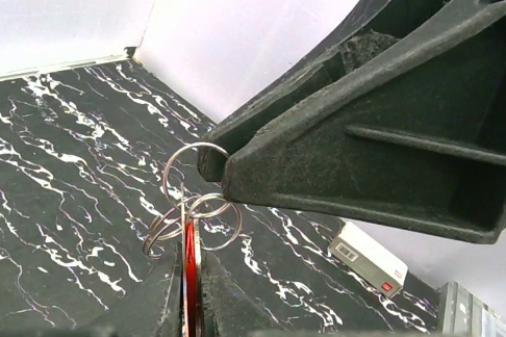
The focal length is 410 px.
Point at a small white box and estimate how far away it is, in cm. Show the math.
Location: (362, 254)
Edge pixels: (338, 235), (403, 285)
Apparent span = √((403 - 338)² + (285 - 235)²) = 82 px
Actual span ≈ 11.4 cm
Distance from the camera = focal length · actual span / apparent span = 410 · 11.4 / 82 = 57.0 cm
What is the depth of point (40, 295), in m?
0.38
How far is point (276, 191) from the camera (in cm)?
10.9
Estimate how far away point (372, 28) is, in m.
0.13
